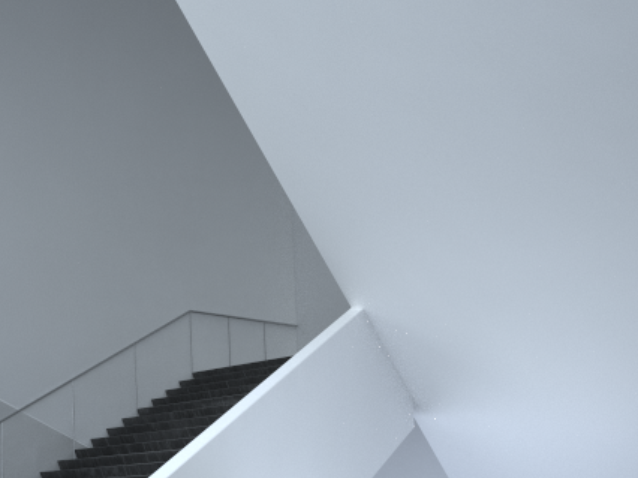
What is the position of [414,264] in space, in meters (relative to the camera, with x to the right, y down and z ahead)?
(1.10, 0.30, 15.39)

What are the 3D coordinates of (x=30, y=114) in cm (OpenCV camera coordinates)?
(-450, -193, 2093)

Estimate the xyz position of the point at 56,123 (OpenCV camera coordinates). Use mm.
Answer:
(-4192, -1828, 21375)

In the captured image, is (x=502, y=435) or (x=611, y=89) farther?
(x=502, y=435)

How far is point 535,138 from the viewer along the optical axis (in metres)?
12.1

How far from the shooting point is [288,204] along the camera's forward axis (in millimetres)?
26687

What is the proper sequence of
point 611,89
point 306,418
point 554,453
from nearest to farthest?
point 611,89 < point 306,418 < point 554,453

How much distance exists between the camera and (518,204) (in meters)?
13.1

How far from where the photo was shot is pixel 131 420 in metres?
21.4

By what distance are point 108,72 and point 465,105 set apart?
37.6ft

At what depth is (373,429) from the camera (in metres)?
17.0

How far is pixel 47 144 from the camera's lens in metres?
21.1

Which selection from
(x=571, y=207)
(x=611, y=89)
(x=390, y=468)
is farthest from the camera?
(x=390, y=468)

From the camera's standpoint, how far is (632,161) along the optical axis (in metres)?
11.5

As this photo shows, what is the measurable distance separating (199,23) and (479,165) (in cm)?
343

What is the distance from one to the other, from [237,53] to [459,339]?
4.55 m

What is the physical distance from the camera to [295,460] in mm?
14859

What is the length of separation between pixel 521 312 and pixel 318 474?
304cm

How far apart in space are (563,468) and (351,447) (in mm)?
2972

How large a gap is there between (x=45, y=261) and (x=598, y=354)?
381 inches

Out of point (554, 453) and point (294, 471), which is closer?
point (294, 471)

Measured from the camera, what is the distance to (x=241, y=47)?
46.0ft

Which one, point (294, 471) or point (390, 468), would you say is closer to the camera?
point (294, 471)
